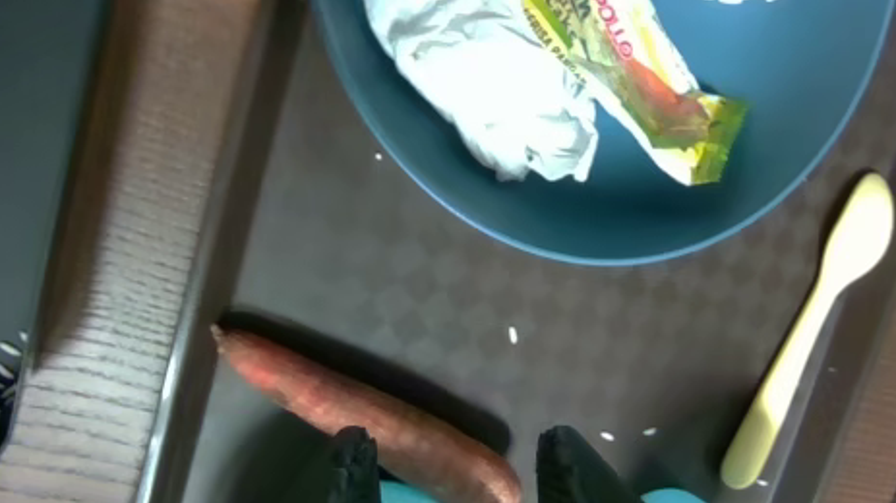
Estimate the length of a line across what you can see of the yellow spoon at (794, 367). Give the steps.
Physical span ~ 15.8 cm
Edges: (734, 488), (886, 183)
Span in pixels = sqrt((886 - 734)**2 + (488 - 183)**2) = 341 px
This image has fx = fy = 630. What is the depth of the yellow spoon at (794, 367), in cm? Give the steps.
Distance from the camera = focal length * physical span / span in pixels = 630 * 15.8 / 341 = 29.2 cm
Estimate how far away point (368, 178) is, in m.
0.22
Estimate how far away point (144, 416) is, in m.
0.22
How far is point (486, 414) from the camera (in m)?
0.26
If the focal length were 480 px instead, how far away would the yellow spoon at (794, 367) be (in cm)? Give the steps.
Distance from the camera = focal length * physical span / span in pixels = 480 * 15.8 / 341 = 22.2 cm
